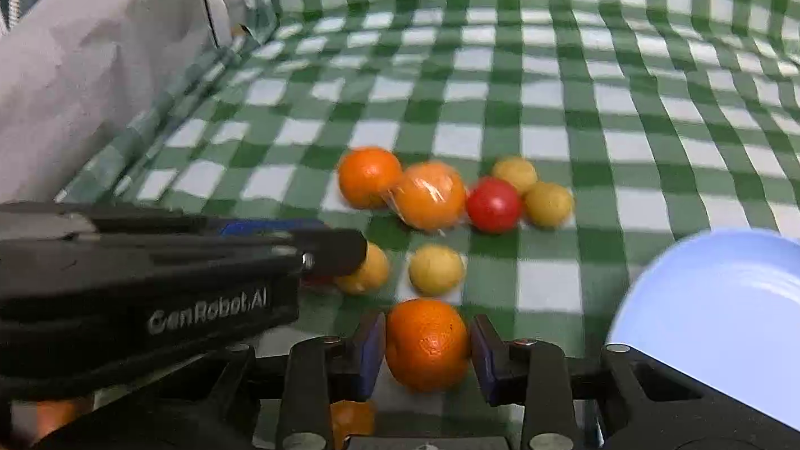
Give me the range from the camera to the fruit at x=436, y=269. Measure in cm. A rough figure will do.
20 centimeters from the camera.
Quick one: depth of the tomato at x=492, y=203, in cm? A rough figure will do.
Roughly 23 centimeters.
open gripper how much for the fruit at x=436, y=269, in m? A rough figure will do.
Roughly 0.03 meters.
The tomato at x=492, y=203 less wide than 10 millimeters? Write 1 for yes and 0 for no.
0
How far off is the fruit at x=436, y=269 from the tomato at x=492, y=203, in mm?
Somewhere around 53 millimeters.
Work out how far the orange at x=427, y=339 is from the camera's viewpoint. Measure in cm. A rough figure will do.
Its depth is about 13 centimeters.
